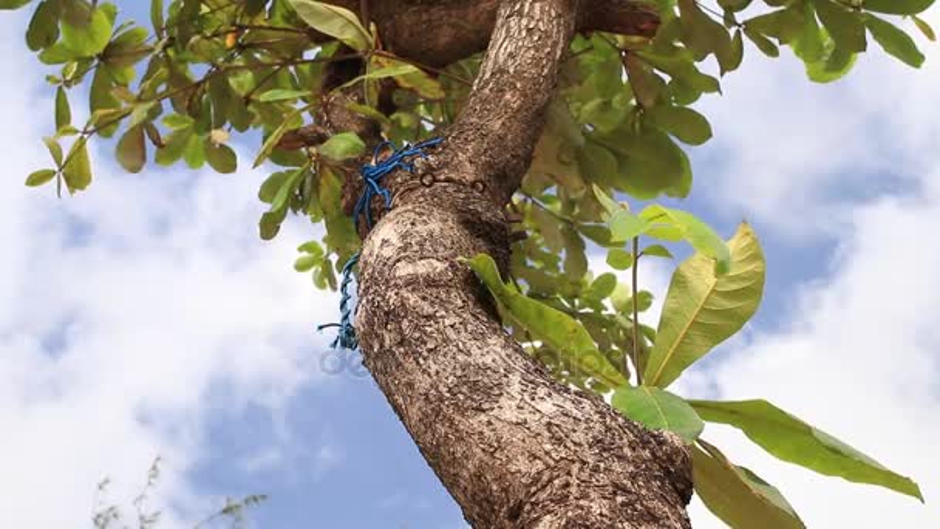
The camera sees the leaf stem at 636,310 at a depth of 1.4 m.
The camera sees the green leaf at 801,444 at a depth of 1.3 m.
